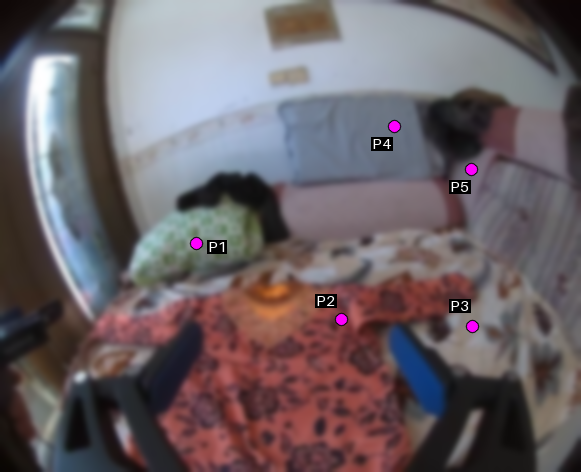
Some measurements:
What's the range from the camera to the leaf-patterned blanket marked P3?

It's 0.352 metres away.

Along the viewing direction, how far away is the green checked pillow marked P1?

Somewhere near 0.669 metres.

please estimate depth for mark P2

Roughly 0.476 metres.

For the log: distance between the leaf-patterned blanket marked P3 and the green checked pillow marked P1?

My estimate is 0.794 metres.

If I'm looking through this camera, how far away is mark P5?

It's about 0.653 metres away.

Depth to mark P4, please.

Looks like 0.722 metres.

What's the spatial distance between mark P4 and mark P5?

Looks like 0.371 metres.

